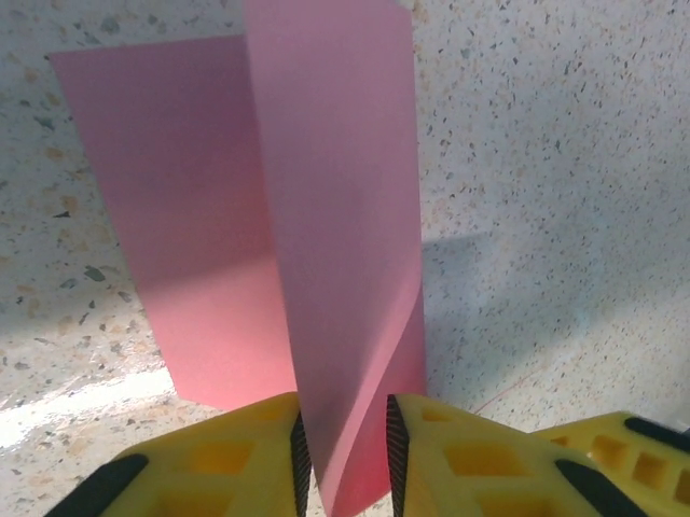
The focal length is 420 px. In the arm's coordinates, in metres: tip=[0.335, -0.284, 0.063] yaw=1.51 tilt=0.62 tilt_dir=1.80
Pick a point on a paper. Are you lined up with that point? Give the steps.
Paper: at (235, 263)
Where the gripper would land if lowered vertically: (262, 327)
Gap right in the image ≈ -0.007 m
Gap up in the image ≈ 0.023 m
Image right, in the arm's axes = (cos(yaw), sin(yaw)) = (cos(1.51), sin(1.51)) = (0.061, 0.998)
Image up, in the arm's axes = (-sin(yaw), cos(yaw)) = (-0.998, 0.061)
Move = gap right × image right + gap up × image up = -0.007 × (0.061, 0.998) + 0.023 × (-0.998, 0.061) = (-0.023, -0.006) m
New position = tip + move = (0.335, -0.284) + (-0.023, -0.006) = (0.312, -0.290) m
Distance to move = √((-0.023)² + (-0.006)²) = 0.024 m
Lined up (within 0.02 m)? 0.024 ≥ 0.02, so no
